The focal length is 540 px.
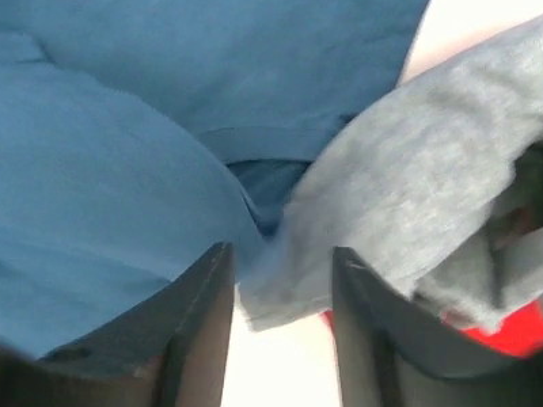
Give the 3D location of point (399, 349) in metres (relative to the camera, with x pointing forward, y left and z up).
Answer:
(0.074, -0.018, -0.021)

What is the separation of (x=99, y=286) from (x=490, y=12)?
9.73 inches

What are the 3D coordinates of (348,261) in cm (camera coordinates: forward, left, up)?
(13.1, -1.9, -1.4)

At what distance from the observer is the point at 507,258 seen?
0.237m

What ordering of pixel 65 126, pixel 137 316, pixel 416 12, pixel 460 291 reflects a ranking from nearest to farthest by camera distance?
pixel 137 316 → pixel 65 126 → pixel 460 291 → pixel 416 12

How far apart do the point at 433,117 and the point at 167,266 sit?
124 mm

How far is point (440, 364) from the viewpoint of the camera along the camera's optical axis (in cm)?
6.6

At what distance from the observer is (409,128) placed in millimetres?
213

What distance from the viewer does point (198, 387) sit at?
0.345 ft

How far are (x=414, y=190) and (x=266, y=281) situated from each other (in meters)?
0.072

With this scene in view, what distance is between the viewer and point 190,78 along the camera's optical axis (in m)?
0.249

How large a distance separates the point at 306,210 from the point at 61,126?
0.106m

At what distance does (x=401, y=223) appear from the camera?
201mm

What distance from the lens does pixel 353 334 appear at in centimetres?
11.4

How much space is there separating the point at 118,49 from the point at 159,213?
0.083 meters

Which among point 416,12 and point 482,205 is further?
point 416,12

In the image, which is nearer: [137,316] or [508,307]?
[137,316]

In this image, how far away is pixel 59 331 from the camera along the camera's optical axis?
0.253m

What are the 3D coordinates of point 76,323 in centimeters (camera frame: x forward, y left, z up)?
(25.6, 9.4, -5.8)

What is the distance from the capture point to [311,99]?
0.868 feet

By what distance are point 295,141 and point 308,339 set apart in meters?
0.119

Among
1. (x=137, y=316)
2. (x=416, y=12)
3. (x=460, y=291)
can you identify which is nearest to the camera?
(x=137, y=316)

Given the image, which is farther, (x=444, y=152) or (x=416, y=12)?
(x=416, y=12)
